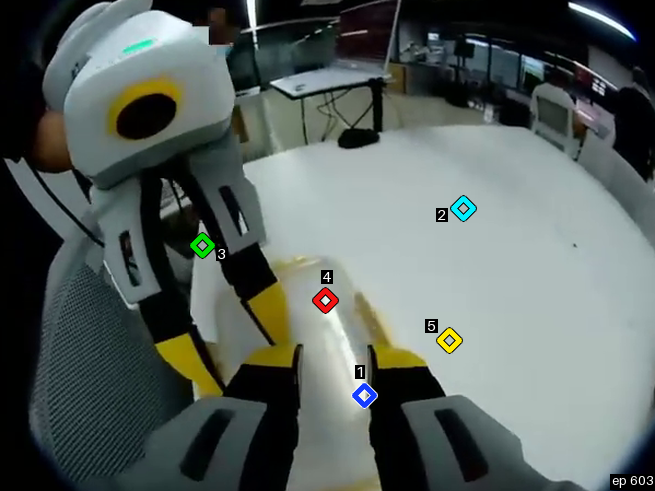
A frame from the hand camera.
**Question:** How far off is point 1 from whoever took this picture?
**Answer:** Around 16.7 centimeters.

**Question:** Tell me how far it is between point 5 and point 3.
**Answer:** Around 34.9 centimeters, point to point.

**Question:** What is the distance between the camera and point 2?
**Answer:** 31.0 centimeters or so.

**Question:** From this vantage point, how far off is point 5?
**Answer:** About 18.7 centimeters.

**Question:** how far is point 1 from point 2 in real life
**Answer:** That's roughly 29.3 centimeters.

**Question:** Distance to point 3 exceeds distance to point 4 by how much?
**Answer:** Point 3 is farther by 8.2 centimeters.

